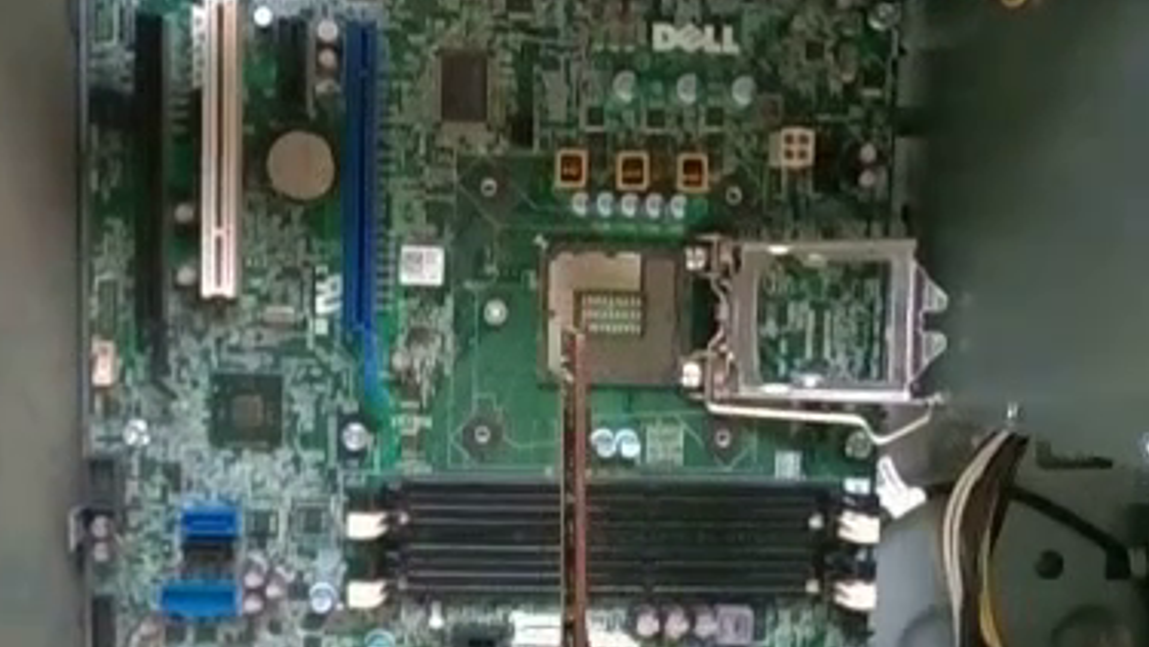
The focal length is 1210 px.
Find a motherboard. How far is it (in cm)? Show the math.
Position in the image: (396, 154)
Endpoints: (88, 265), (891, 279)
Apparent size = sqrt((891 - 88)^2 + (279 - 265)^2) = 803 px
True size: about 24.4 cm
Depth = focal length * true size / apparent size = 1210 * 24.4 / 803 = 36.8 cm
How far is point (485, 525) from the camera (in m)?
0.372
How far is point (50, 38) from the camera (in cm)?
33.5
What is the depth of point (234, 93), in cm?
34.6
